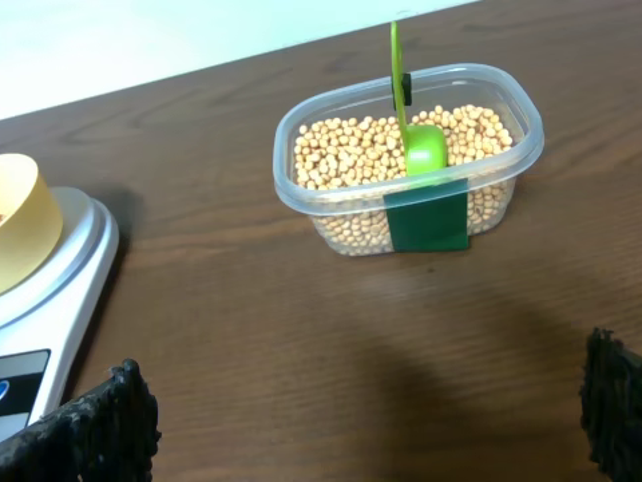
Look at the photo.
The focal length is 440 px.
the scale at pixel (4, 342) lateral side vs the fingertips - left
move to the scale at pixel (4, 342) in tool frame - left: 22.9 cm, then down: 10.7 cm, then forward: 15.4 cm
